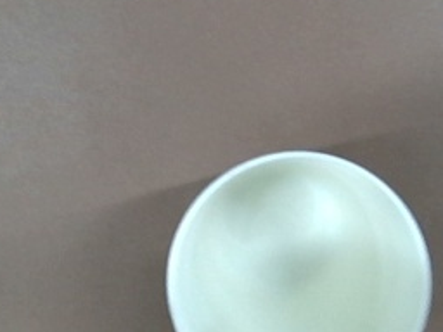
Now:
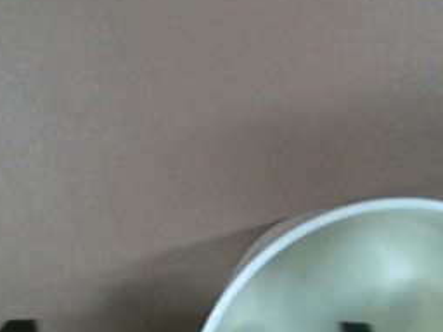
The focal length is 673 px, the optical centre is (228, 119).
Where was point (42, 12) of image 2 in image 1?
[74, 18]
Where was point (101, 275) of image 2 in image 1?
[116, 205]
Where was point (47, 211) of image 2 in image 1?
[78, 160]
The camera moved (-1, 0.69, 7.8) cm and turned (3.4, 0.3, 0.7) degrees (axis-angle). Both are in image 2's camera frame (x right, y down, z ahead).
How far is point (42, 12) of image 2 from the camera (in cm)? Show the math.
In image 1: (74, 18)
Lens distortion: small
Corrected for the turn = (74, 18) rotated by (-3.4, -0.3, -0.7) degrees = (70, 60)
Parallax in y = 60 - 12 = 48 px
Pixels from centre = 60 - 119 = -59 px
Depth = (focal length × move down - pixels from centre × move ahead) / parallax = (673 × 0.69 - (-59) × 7.8) / 48 = (464.37 - (-460.2)) / 48 = 924.57 / 48 = 19.3 cm
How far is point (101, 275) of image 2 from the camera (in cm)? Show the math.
In image 1: (116, 205)
Lens distortion: small
Corrected for the turn = (116, 205) rotated by (-3.4, -0.3, -0.7) degrees = (113, 247)
Parallax in y = 247 - 275 = -28 px
Pixels from centre = 247 - 119 = 128 px
Depth = (focal length × move down - pixels from centre × move ahead) / parallax = (673 × 0.69 - 128 × 7.8) / (-28) = (464.37 - 998.4) / (-28) = -534.03 / (-28) = 19.1 cm
